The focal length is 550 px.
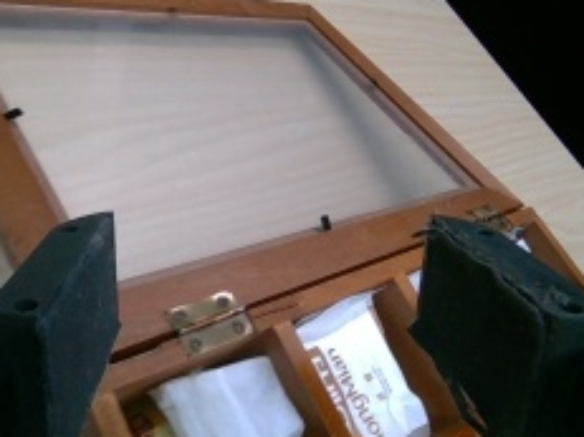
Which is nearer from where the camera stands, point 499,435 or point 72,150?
point 499,435

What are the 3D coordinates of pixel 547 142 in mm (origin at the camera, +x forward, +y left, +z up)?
(521, -226, 68)

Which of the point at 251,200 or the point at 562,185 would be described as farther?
the point at 562,185

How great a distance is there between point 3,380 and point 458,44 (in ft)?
1.799

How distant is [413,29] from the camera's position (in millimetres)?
503

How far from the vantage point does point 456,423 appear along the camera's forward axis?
200mm

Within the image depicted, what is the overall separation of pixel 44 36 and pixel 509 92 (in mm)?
430

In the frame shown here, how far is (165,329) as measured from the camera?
0.151 meters

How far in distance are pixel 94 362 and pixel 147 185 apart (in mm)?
163

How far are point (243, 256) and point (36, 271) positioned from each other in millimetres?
114

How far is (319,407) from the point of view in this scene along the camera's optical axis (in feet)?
0.533

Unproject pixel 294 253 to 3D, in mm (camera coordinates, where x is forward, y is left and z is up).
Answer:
(199, 0, -13)

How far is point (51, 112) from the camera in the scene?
23.1 centimetres

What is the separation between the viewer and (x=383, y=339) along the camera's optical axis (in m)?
0.212

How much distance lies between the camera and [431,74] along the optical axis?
0.471 meters

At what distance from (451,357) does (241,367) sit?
0.087 metres

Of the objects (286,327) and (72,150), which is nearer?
(286,327)

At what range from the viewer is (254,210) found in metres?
0.267

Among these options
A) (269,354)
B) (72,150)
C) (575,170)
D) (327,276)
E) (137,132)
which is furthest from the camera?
(575,170)

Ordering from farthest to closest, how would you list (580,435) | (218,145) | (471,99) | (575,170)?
(575,170), (471,99), (218,145), (580,435)

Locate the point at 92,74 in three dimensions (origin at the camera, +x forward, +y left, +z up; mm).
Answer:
(256, 96, 70)

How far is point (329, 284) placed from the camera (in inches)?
7.69

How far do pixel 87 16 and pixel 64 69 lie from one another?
0.038 metres
